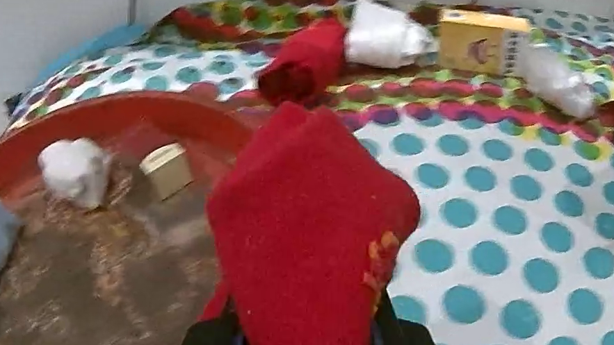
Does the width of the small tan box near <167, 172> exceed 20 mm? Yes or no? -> Yes.
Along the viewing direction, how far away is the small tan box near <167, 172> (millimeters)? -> 279 mm.
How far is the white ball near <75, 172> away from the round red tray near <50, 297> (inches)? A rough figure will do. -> 3 in.
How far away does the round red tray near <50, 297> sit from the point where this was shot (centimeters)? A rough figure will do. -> 23 cm.
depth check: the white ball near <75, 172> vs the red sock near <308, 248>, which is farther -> The white ball.
